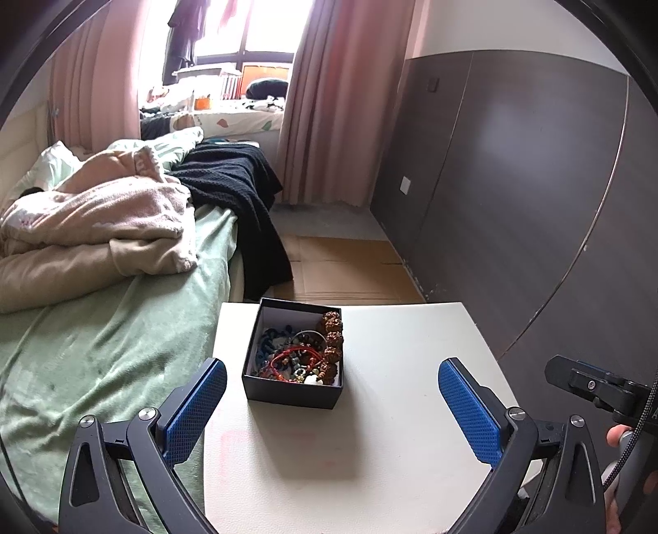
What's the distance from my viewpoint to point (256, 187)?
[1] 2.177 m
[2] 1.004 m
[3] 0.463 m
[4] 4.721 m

2

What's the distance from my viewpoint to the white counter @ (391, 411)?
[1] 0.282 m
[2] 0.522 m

1

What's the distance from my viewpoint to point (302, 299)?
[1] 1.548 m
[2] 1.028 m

2

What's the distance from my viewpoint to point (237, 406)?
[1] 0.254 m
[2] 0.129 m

1

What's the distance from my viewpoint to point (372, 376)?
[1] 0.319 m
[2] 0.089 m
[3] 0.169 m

1

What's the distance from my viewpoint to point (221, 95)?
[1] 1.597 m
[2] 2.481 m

1

